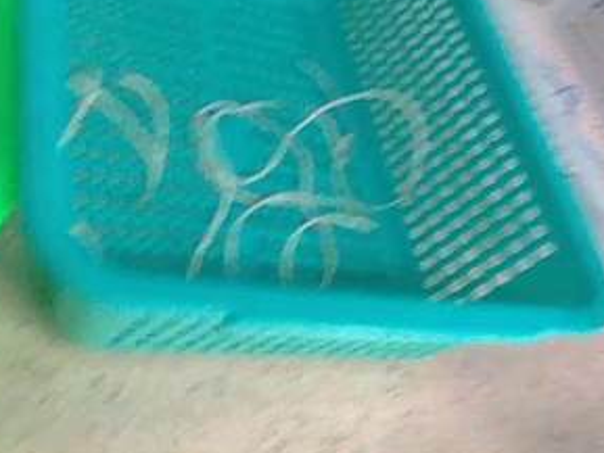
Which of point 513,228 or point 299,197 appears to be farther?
point 299,197

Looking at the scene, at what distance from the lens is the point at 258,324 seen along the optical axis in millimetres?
265

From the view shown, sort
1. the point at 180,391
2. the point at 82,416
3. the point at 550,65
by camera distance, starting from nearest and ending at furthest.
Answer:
1. the point at 82,416
2. the point at 180,391
3. the point at 550,65

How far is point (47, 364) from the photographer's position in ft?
1.106

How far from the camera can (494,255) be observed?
0.415m

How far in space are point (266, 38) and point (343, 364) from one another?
22.6cm

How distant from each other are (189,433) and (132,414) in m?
0.025

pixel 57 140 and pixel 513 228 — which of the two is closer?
pixel 57 140

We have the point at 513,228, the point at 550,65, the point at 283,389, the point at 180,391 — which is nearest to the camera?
the point at 180,391

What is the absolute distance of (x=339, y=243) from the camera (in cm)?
44.8

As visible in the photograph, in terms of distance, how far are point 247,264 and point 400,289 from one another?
0.091m

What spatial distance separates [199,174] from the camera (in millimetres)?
429

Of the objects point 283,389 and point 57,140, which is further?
point 283,389

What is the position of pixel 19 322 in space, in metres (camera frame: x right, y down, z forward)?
(-0.116, 0.040, 0.341)

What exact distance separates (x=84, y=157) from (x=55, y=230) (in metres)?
0.157

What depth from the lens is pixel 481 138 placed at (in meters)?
0.439

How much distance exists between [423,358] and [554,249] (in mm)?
93

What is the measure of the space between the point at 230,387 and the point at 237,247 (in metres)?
0.075

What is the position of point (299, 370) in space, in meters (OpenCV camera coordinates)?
(-0.001, 0.069, 0.394)

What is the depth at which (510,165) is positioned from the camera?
41.9cm

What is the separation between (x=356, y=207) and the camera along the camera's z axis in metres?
0.470

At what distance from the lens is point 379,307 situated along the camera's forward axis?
11.54 inches

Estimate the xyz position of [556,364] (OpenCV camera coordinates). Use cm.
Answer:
(15.3, 8.3, 48.4)
